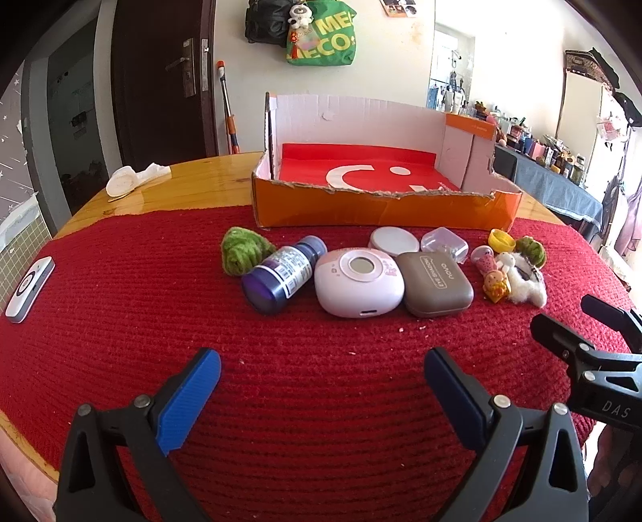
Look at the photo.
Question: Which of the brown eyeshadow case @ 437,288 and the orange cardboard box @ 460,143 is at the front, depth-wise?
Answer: brown eyeshadow case

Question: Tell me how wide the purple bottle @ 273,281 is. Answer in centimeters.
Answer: 2.7

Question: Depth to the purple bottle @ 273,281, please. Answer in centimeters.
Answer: 13.6

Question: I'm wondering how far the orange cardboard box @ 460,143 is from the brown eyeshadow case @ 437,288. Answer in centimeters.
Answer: 31.5

